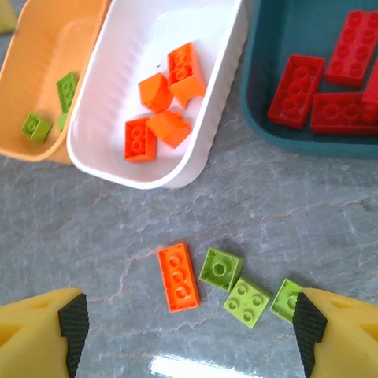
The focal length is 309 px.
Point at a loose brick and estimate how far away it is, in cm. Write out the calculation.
Pixel: (221, 270)
Edges: (203, 264), (238, 275)
Apparent size = √((238 − 203)² + (275 − 264)²) = 37 px
Real size ≈ 3.4 cm
Depth = focal length × real size ÷ apparent size = 309 × 3.4 ÷ 37 = 28.4 cm
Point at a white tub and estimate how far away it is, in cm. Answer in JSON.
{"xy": [190, 161], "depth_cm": 28.7}
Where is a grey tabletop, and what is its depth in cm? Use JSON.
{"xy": [186, 366], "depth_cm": 30.7}
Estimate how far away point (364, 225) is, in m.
0.264
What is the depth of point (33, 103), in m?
0.467
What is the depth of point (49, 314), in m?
0.072
